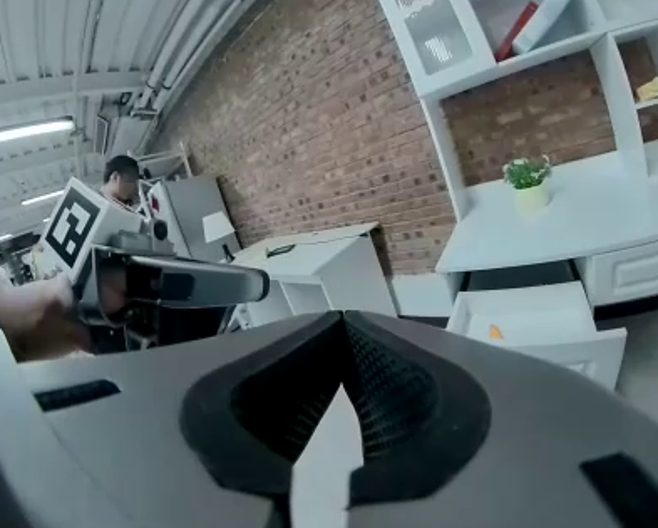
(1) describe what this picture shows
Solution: A gripper in the foreground faces a tilted view of a room with a brick wall, a white desk with shelves and an open drawer, a second gripper device with a black-and-white marker, and a person in the background.
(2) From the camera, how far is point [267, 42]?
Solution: 129 centimeters
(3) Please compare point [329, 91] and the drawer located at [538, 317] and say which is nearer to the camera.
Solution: the drawer located at [538, 317]
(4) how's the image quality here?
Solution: It's fairly bright but a bit soft, with wide-angle distortion.
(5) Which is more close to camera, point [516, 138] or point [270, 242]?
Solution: point [516, 138]
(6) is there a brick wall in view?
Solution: Yes, a brick wall runs across the background.
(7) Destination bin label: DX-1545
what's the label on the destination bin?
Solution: The destination bin label is DX-1545.
